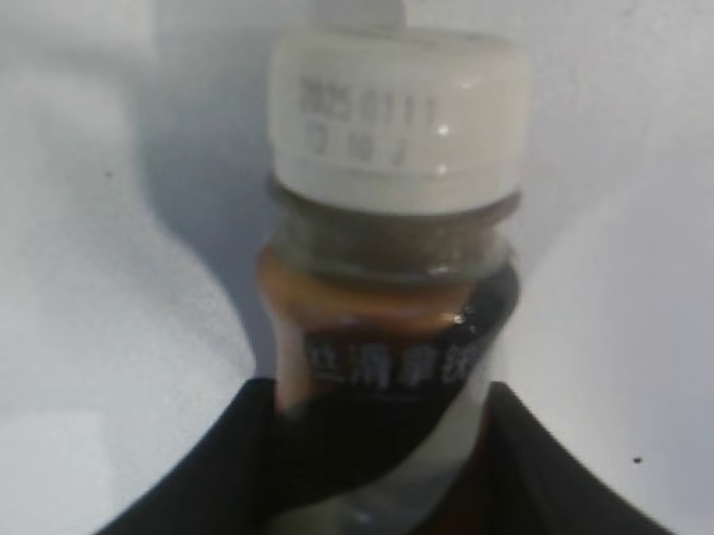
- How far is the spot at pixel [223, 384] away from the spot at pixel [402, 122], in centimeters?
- My estimate is 8.2 cm.
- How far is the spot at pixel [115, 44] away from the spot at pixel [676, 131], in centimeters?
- My estimate is 9.3 cm.
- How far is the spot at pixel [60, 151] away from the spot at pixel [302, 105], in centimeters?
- My estimate is 5.4 cm.
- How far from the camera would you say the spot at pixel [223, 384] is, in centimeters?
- The camera is 13.2 cm from the spot at pixel [223, 384].
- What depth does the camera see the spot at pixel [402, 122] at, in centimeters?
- Estimated at 6.7 cm.
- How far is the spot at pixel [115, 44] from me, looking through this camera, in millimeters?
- The spot at pixel [115, 44] sits about 98 mm away.
